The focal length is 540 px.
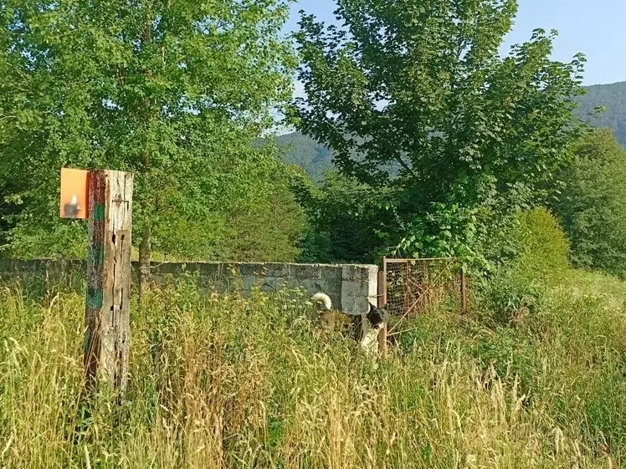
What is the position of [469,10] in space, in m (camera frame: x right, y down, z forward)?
(3.14, -4.53, 10.97)

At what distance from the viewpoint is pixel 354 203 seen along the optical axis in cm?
1101

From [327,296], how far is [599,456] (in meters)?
3.78

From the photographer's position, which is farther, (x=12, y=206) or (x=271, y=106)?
(x=12, y=206)

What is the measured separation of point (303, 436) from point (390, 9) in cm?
996

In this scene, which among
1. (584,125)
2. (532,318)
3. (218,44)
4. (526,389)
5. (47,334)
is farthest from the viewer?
(584,125)

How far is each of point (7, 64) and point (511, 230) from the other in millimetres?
9989

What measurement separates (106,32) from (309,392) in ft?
18.0

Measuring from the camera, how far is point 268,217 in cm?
3954

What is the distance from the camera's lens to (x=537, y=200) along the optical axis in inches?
455

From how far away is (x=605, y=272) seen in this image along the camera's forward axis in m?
30.8

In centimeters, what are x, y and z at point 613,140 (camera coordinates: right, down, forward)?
(2379, -750, 4454)

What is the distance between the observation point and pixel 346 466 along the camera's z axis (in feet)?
9.17

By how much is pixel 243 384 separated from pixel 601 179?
3947 cm

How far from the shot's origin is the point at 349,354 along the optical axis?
454cm

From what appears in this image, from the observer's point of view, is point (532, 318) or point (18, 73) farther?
point (532, 318)

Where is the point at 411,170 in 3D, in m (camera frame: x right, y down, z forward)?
(2.01, -1.34, 11.29)

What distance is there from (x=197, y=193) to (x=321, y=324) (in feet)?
8.01

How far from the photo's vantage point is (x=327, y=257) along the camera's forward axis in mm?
12994

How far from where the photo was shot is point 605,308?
9222 mm

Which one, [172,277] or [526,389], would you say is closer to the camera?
[526,389]

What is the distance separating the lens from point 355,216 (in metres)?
10.9

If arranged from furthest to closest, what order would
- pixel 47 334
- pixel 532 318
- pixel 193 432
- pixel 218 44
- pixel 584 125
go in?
pixel 584 125 > pixel 532 318 > pixel 218 44 > pixel 47 334 > pixel 193 432
